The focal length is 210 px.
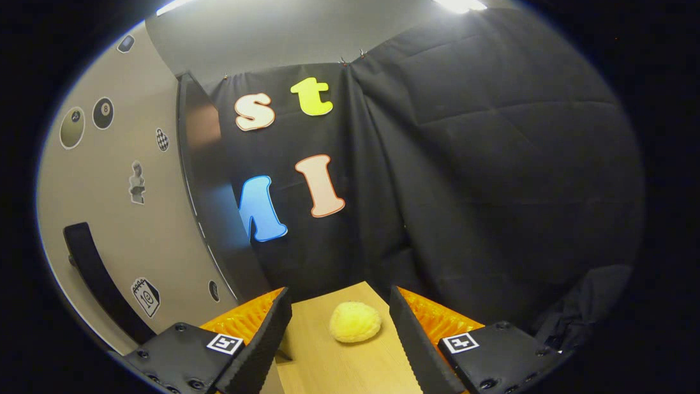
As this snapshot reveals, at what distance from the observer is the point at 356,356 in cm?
43.3

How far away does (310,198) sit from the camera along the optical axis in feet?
2.874

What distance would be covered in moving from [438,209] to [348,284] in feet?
1.942

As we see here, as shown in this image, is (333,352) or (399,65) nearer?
(333,352)

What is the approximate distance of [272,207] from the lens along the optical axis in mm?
811

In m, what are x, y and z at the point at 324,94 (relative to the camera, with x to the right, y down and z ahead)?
(-0.123, -0.599, 0.923)

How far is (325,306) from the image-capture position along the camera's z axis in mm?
734

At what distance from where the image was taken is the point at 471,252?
2.182 feet

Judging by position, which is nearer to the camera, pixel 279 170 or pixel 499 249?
pixel 499 249

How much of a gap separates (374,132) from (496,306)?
41.22 inches

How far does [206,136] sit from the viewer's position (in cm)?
41.0

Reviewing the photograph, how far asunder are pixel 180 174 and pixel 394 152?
0.775 metres

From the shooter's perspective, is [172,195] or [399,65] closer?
[172,195]

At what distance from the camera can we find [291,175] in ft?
2.792

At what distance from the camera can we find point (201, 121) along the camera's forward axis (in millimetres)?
371

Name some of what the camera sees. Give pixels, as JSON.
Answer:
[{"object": "table", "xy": [345, 381]}]

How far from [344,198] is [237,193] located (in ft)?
1.572

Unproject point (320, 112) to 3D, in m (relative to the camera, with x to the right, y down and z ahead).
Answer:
(-0.137, -0.471, 0.907)
